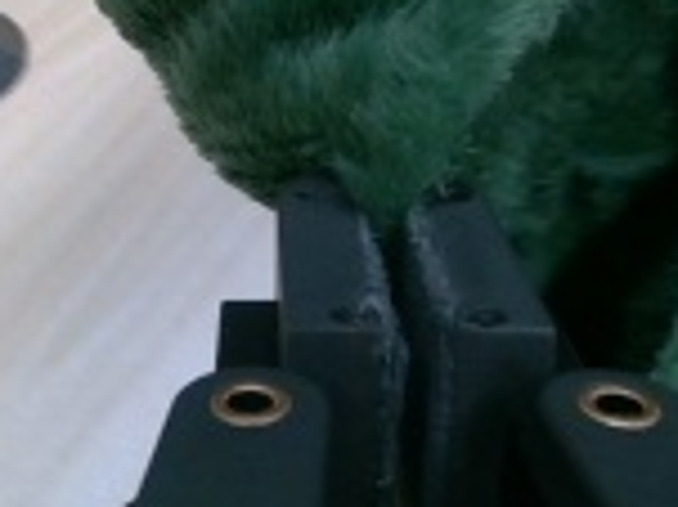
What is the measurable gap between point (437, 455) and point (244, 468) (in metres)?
0.022

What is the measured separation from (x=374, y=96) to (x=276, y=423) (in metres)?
0.037

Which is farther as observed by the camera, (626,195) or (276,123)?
(626,195)

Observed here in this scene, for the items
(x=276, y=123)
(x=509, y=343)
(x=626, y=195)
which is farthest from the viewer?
(x=626, y=195)

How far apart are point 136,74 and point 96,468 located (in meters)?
0.125

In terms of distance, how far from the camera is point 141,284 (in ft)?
0.839

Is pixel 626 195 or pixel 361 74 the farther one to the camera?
pixel 626 195

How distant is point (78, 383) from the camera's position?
239 millimetres

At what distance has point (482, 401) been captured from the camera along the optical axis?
7.9 centimetres

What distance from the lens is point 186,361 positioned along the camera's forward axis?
0.245 metres

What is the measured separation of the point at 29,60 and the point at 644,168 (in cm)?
20.3

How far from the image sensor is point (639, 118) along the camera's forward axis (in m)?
0.159

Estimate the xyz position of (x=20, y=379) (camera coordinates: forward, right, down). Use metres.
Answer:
(0.238, -0.078, 0.031)

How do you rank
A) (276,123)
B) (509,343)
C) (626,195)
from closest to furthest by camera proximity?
(509,343) → (276,123) → (626,195)

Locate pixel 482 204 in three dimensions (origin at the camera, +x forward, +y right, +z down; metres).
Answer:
(0.096, 0.014, -0.005)

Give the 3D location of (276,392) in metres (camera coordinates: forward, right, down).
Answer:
(0.072, -0.005, 0.010)

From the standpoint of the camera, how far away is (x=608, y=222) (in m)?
0.163

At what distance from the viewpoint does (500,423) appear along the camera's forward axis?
0.079 metres

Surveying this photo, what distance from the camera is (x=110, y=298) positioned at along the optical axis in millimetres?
253

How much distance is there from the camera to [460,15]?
8.5cm
